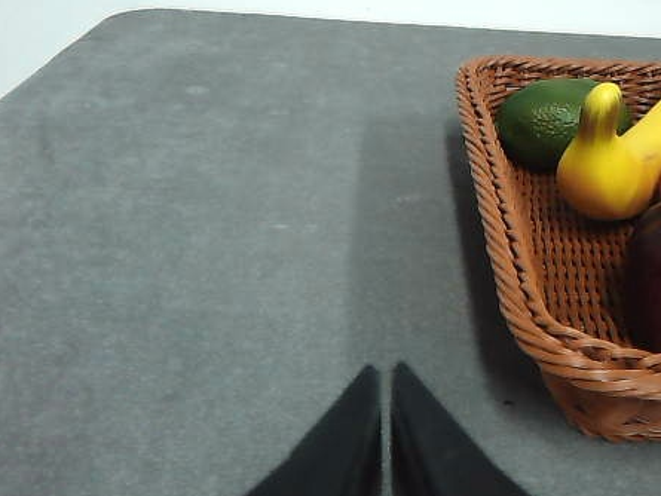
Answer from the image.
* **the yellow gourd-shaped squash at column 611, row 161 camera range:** 31.8 centimeters
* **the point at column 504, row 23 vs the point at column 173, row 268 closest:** The point at column 173, row 268
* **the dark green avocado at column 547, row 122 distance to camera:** 38.7 centimeters
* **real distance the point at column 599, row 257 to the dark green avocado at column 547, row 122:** 9.1 centimeters
